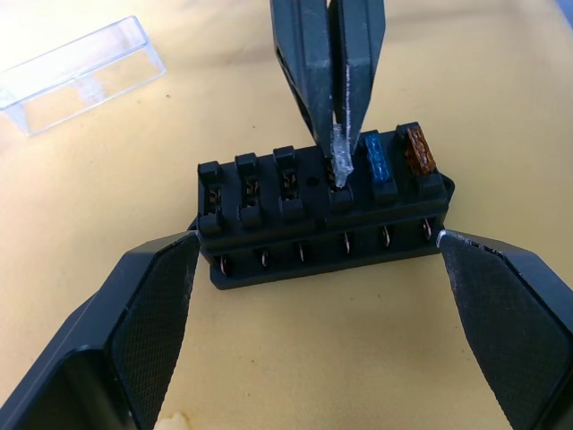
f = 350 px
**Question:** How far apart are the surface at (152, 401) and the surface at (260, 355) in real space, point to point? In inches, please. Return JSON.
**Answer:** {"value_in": 2.5}

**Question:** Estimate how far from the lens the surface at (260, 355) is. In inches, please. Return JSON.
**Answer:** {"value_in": 5.1}

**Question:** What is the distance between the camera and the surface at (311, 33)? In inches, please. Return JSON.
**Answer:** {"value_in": 3.8}

